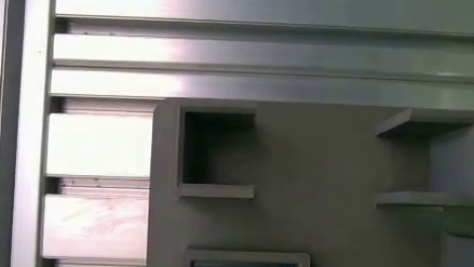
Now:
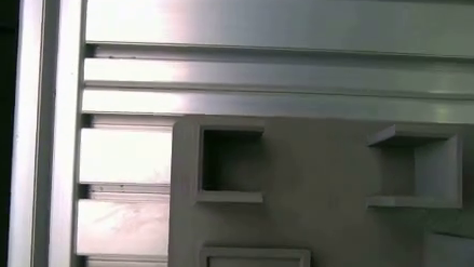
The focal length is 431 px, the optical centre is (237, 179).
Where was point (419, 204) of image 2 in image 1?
[440, 202]
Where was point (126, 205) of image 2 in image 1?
[101, 202]
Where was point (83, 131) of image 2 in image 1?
[52, 116]
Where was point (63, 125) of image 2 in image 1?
[28, 110]
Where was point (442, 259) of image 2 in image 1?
[463, 266]
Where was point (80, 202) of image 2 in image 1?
[47, 198]
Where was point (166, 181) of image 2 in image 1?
[146, 174]
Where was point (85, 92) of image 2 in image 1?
[55, 72]
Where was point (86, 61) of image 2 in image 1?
[56, 37]
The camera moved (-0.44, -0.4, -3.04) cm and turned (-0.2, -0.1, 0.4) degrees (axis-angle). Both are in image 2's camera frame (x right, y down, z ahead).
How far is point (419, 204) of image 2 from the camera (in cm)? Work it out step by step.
Same point in image 1: (440, 202)
Lens distortion: small
Corrected for the turn = (440, 202) rotated by (0.2, 0.1, -0.4) degrees = (441, 199)
Disparity in x = 441 - 419 = 22 px
Pixels from centre = 441 - 237 = 204 px
Depth = (focal length * move right - pixels from centre * move ahead) / disparity = (431 * (-0.44) - 204 * (-3.04)) / 22 = (-189.64 - (-620.16)) / 22 = 430.52 / 22 = 19.6 cm
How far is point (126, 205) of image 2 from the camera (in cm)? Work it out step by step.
Same point in image 1: (101, 202)
Lens distortion: small
Corrected for the turn = (101, 202) rotated by (0.2, 0.1, -0.4) degrees = (102, 201)
Disparity in x = 102 - 126 = -24 px
Pixels from centre = 102 - 237 = -135 px
Depth = (focal length * move right - pixels from centre * move ahead) / disparity = (431 * (-0.44) - (-135) * (-3.04)) / (-24) = (-189.64 - 410.4) / (-24) = -600.04 / (-24) = 25.0 cm
